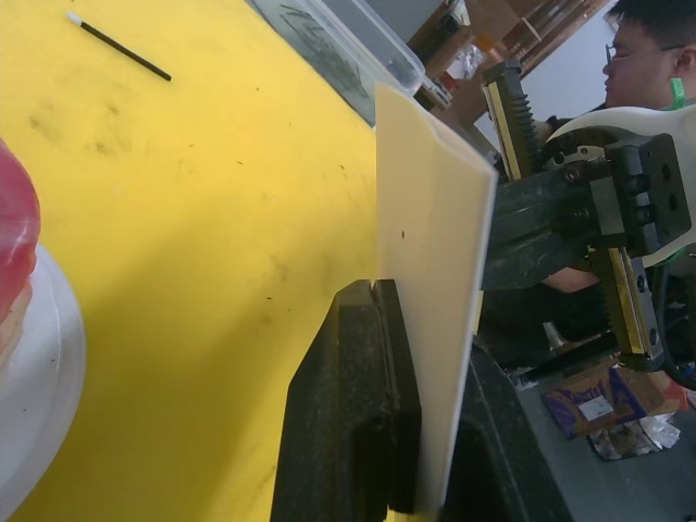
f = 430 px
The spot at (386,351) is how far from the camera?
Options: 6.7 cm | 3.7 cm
6.7 cm
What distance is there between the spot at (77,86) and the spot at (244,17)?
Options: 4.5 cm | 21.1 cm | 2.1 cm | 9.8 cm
21.1 cm
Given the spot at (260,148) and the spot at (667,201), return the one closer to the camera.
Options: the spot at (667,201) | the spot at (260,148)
the spot at (667,201)
